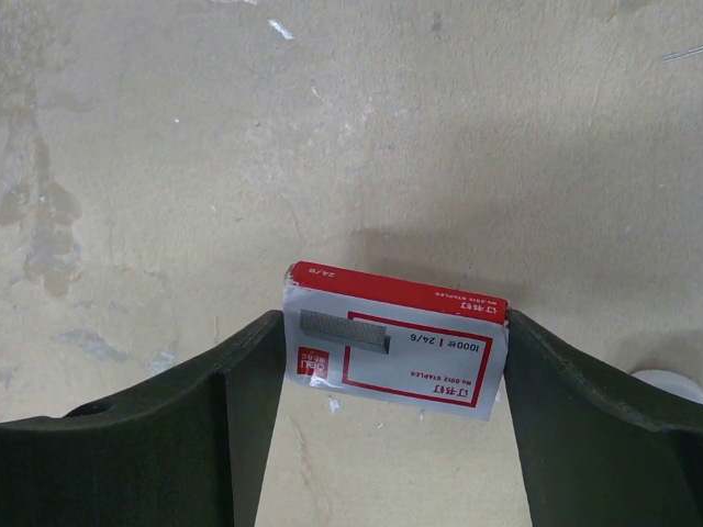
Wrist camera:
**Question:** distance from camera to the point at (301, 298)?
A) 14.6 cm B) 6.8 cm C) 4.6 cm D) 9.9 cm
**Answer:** A)

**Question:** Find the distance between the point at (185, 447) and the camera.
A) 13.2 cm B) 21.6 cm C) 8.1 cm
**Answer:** C)

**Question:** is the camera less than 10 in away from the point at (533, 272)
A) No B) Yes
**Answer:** B)

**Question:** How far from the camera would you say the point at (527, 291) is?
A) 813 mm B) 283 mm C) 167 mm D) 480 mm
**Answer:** C)

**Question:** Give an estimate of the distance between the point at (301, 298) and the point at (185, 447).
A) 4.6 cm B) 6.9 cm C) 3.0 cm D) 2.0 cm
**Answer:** B)

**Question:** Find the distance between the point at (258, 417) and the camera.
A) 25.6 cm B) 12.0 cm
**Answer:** B)

